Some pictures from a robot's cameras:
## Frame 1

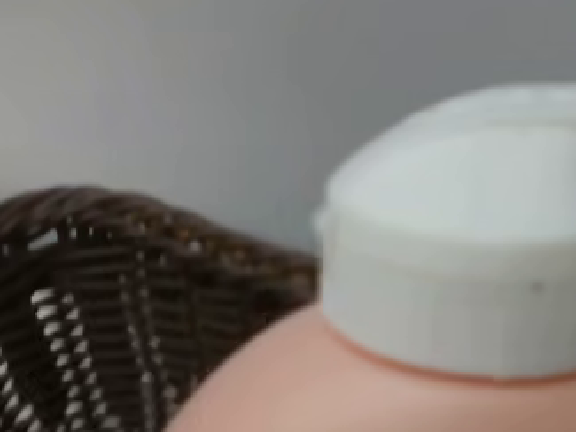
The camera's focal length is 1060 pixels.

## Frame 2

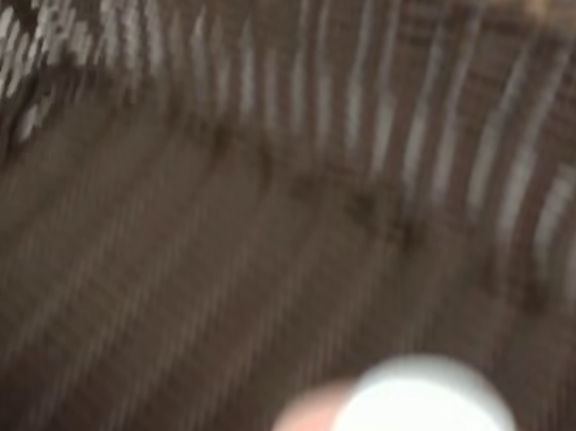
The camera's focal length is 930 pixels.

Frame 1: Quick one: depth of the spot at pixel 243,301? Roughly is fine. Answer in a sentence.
Along the camera's viewing axis, the spot at pixel 243,301 is 33 centimeters out.
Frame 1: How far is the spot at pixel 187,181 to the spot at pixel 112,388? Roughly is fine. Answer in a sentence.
A string stretched from the spot at pixel 187,181 to the spot at pixel 112,388 would measure 15 centimeters.
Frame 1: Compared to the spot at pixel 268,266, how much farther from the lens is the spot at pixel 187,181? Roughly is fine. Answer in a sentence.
The difference in camera distance, the spot at pixel 187,181 minus the spot at pixel 268,266, is 18 centimeters.
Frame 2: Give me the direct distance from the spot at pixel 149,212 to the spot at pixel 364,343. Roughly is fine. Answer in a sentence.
As the crow flies, the spot at pixel 149,212 to the spot at pixel 364,343 is 10 centimeters.
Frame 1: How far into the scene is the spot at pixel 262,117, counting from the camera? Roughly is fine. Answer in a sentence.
The range from the camera to the spot at pixel 262,117 is 44 centimeters.
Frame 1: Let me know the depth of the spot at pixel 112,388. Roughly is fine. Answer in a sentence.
Looking through the camera, the spot at pixel 112,388 is about 37 centimeters away.
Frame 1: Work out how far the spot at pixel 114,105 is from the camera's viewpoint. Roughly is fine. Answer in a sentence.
The spot at pixel 114,105 has a depth from the camera of 49 centimeters.
